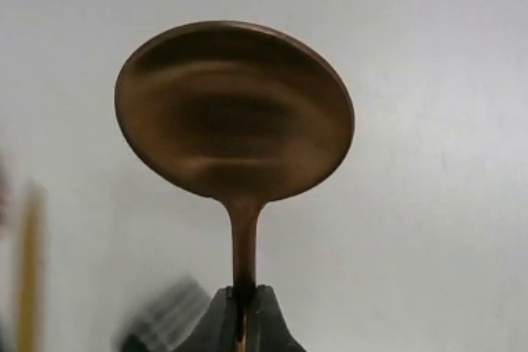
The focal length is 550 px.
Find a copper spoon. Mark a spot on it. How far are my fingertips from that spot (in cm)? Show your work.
Where the fingertips would meet: at (248, 299), depth ≈ 14.9 cm
Copper spoon: at (229, 108), depth ≈ 11.2 cm
Forward = object depth − fingertip depth = 11.2 − 14.9 = -3.7 cm
Right of the fingertips ≈ -0.3 cm
Down from the fingertips ≈ -4.4 cm
Distance = √(forward² + right² + down²) = √((-3.7)² + (-0.3)² + (-4.4)²) = 5.8 cm
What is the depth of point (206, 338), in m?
0.10
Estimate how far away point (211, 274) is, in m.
0.31
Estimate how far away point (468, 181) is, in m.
0.29
